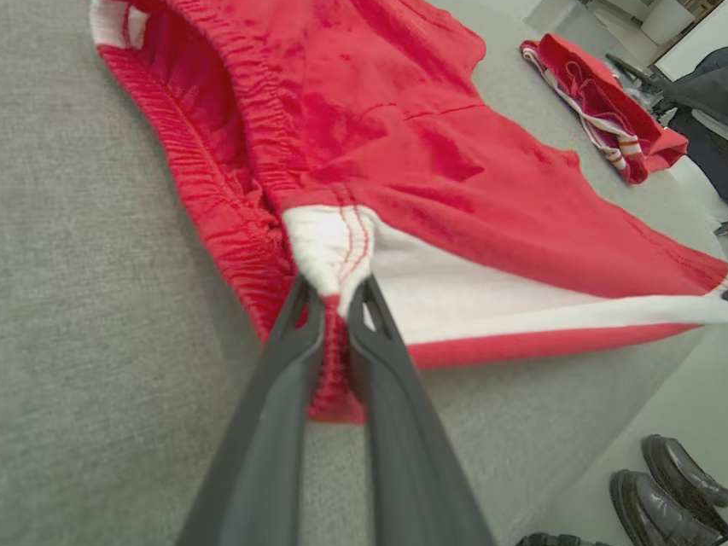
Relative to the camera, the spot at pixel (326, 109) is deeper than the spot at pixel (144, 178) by 0.054 meters.
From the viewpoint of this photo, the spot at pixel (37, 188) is 0.118 meters away.
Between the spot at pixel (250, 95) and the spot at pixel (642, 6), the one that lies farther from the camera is the spot at pixel (642, 6).
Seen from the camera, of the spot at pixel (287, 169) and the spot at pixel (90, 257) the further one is the spot at pixel (287, 169).
